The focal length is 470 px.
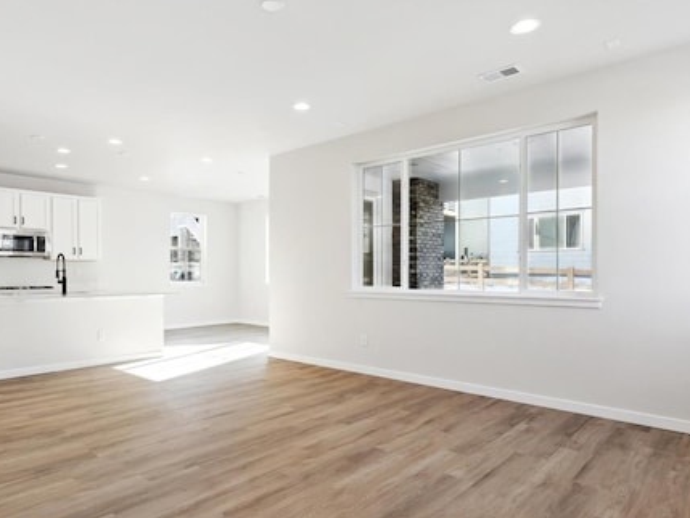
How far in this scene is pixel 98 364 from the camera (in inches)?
210

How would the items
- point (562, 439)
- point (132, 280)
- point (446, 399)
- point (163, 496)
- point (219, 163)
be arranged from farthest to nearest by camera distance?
1. point (132, 280)
2. point (219, 163)
3. point (446, 399)
4. point (562, 439)
5. point (163, 496)

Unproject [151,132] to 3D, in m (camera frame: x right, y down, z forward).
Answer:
(-2.18, -1.41, 5.16)

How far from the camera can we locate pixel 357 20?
3073 mm

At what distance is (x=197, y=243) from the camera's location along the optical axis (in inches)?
379

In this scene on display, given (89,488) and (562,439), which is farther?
(562,439)

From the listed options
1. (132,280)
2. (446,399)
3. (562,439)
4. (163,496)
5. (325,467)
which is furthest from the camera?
(132,280)

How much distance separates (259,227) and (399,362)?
5647 millimetres

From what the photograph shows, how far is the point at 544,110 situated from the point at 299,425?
128 inches

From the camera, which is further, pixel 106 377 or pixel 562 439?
pixel 106 377

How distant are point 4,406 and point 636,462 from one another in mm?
4645

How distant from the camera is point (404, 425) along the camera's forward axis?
11.5 feet

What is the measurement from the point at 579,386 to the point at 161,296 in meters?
4.84

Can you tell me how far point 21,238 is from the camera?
21.1ft

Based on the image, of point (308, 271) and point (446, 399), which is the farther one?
point (308, 271)

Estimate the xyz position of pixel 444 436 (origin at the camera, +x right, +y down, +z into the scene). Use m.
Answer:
(0.67, 1.23, 3.29)

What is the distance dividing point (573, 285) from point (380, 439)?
2140mm

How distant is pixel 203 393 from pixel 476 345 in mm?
2575

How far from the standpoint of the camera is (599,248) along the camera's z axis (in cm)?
392

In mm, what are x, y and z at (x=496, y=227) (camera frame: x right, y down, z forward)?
(1366, -275, 4588)

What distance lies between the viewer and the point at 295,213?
603 centimetres

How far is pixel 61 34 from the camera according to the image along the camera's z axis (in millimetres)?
3012

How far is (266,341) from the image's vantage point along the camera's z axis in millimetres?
7518
